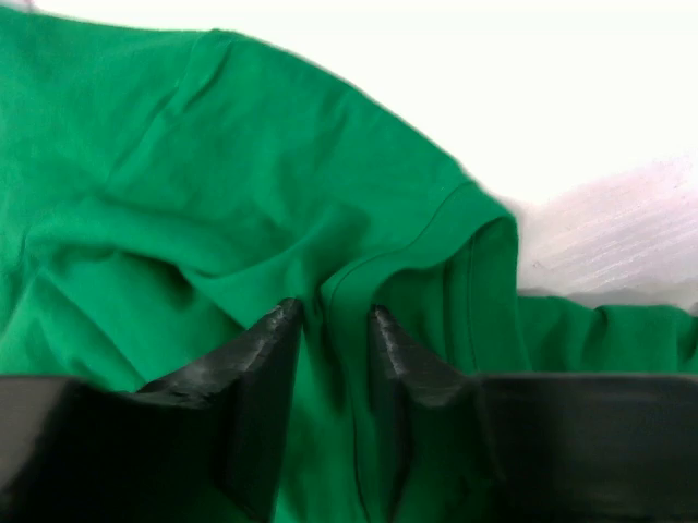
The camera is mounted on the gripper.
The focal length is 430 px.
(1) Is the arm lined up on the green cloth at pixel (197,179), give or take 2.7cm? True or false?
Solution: False
